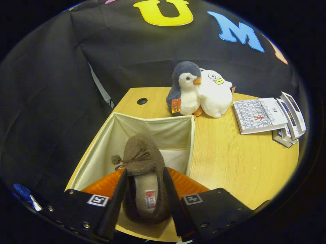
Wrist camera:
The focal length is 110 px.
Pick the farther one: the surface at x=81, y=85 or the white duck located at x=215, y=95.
surface at x=81, y=85
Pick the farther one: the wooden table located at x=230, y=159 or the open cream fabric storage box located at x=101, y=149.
wooden table
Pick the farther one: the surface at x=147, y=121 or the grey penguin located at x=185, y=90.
grey penguin located at x=185, y=90
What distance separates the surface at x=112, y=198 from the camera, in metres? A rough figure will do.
0.06
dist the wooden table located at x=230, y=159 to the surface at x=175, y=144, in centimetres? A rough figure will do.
20
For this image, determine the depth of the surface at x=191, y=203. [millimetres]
55
